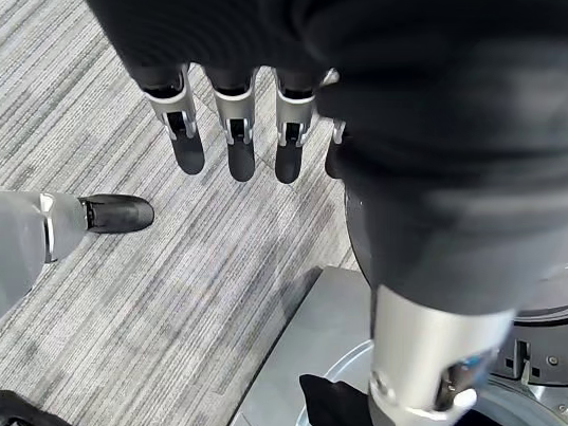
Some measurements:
Camera distance of the spot at (442,425)? No need to be exact.
Answer:
about 9 cm
How far is the spot at (555,154) away from the spot at (442,425)? No need to be exact.
Answer:
about 9 cm
Can you see whether the spot at (549,325) or the spot at (178,330) is farther from the camera?
Answer:
the spot at (178,330)
